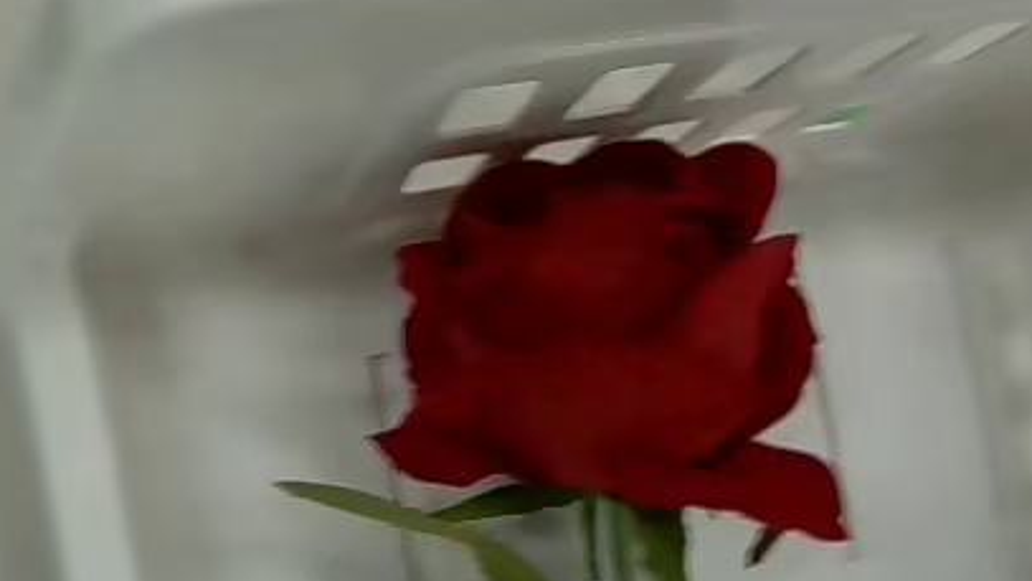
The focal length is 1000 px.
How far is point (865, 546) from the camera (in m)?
0.250
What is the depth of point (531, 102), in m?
0.176
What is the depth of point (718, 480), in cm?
18.1
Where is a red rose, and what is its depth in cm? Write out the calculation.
Pixel: (650, 326)
Edge pixels: (411, 295), (812, 345)
Span in the image = sqrt((812 - 411)^2 + (345 - 295)^2) = 404 px
True span ≈ 7.5 cm
Depth = focal length * true span / span in the image = 1000 * 7.5 / 404 = 18.6 cm
